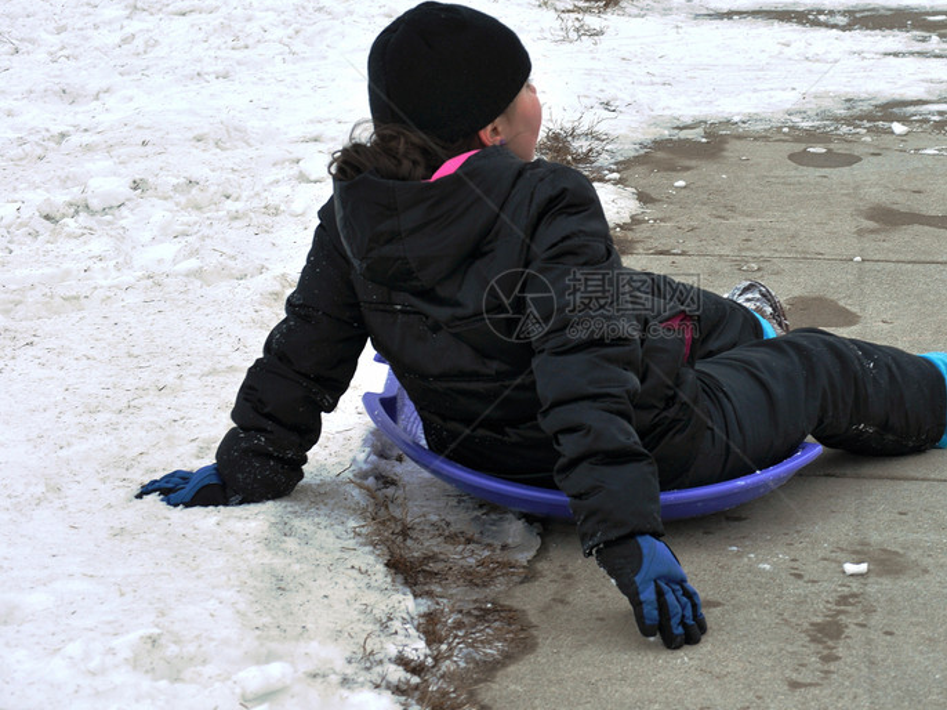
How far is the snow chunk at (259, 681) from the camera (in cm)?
389.3
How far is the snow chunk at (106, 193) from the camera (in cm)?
909.4
